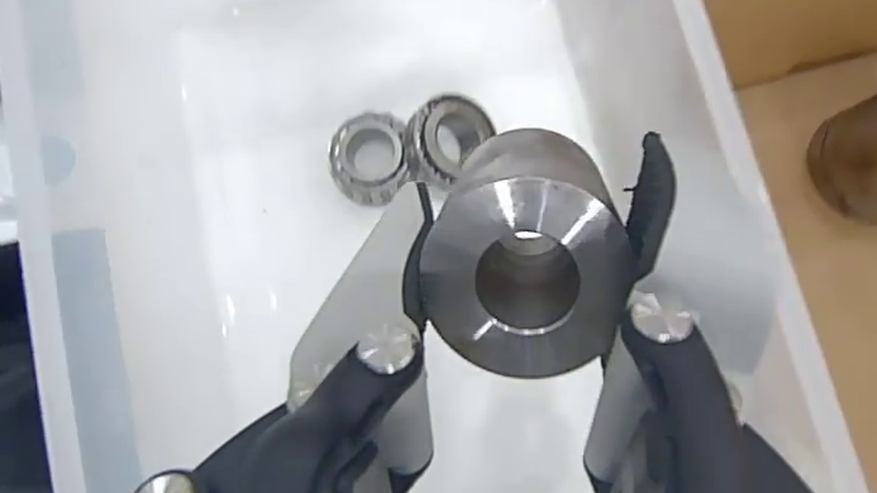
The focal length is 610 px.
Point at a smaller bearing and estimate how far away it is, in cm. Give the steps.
Position in the image: (351, 135)
Edges: (363, 114), (374, 206)
Size in pixels = √((374 - 363)² + (206 - 114)²) = 93 px
Physical size ≈ 3.7 cm
Depth = focal length × physical size / size in pixels = 610 × 3.7 / 93 = 24.3 cm
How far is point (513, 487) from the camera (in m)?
0.233
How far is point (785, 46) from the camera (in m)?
0.244
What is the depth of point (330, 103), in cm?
26.0
